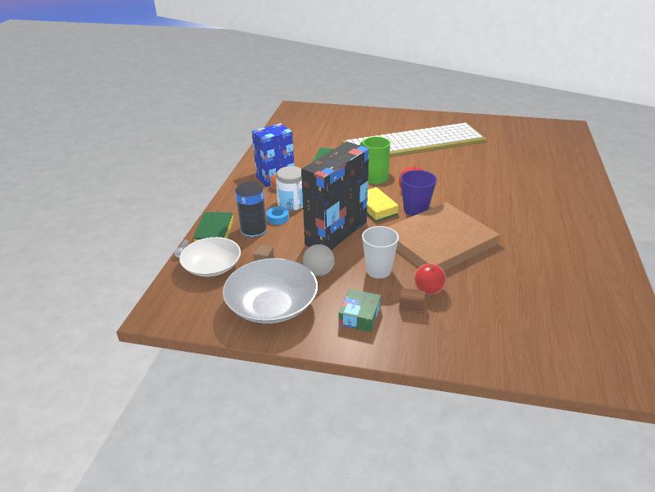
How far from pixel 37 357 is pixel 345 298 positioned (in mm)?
1526

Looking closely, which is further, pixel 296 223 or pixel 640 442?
pixel 640 442

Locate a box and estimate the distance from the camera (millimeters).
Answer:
(335, 195), 1229 millimeters

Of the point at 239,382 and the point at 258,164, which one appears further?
the point at 239,382

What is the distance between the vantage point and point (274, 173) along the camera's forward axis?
5.032 feet

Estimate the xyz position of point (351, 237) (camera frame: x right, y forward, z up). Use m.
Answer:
(0.058, 1.343, 0.021)

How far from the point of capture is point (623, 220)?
1.39 meters

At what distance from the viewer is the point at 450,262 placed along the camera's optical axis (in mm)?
1231

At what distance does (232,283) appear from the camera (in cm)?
115.7

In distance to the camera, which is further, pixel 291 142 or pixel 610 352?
pixel 291 142

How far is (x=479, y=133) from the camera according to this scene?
177.0 centimetres

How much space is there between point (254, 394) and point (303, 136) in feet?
2.95

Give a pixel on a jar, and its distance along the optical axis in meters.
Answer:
[289, 188], 1.395 meters

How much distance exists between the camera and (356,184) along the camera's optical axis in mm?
1288

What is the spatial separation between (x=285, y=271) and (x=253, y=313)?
12.5 cm

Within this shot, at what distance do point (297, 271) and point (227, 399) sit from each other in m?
0.92

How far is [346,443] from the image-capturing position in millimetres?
1772

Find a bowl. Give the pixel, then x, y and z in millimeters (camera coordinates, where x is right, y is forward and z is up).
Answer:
[270,290], at (-121, 1183, -95)

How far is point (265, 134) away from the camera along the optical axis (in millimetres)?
1484

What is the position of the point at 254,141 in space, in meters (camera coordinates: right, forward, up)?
(-0.200, 1.511, 0.284)
